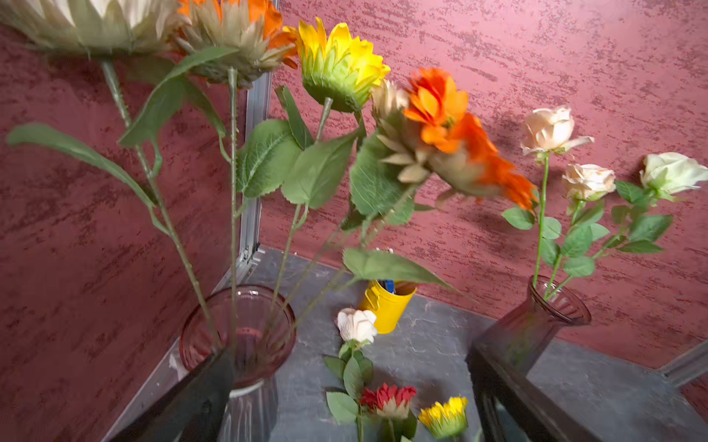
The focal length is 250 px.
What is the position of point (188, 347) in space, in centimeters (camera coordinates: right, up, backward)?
(-13.9, -10.3, -21.2)

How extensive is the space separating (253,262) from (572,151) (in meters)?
0.68

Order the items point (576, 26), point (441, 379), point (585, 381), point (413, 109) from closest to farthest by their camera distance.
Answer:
1. point (413, 109)
2. point (576, 26)
3. point (441, 379)
4. point (585, 381)

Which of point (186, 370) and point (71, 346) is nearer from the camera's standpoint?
point (186, 370)

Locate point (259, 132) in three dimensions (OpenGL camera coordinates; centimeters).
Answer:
(-8.6, 7.6, -23.2)

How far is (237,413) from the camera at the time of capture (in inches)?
10.01

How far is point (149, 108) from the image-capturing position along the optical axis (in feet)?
0.50

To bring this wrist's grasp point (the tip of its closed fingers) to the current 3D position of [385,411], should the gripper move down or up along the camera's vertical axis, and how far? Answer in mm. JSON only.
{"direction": "down", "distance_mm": 213}

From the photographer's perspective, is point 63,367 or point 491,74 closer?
point 63,367

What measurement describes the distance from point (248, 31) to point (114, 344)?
0.36 m

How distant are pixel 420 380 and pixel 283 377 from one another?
25.3 cm

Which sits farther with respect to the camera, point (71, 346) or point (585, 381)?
point (585, 381)

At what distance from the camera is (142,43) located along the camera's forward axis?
0.15m

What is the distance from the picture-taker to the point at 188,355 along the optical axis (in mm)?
205

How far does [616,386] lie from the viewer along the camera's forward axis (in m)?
0.59

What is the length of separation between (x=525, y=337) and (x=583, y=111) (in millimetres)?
379

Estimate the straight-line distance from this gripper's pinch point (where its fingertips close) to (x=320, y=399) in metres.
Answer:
0.38

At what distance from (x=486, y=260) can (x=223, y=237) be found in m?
0.60

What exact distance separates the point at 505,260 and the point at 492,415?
0.60 m

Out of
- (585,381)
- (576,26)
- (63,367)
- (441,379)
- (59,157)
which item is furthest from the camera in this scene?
(585,381)

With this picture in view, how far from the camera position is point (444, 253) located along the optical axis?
1.976 feet

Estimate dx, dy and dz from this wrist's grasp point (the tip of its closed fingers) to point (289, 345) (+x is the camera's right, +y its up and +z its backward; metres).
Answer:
(-0.057, -0.060, -0.136)

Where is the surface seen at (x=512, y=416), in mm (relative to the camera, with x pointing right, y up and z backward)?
(47, -54, -72)

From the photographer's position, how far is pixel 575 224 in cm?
41.6

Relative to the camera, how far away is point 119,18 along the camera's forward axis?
0.439 ft

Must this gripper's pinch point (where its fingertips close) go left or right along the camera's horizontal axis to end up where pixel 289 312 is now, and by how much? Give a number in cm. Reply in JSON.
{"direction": "left", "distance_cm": 6.4}

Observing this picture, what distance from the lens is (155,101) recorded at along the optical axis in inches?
6.07
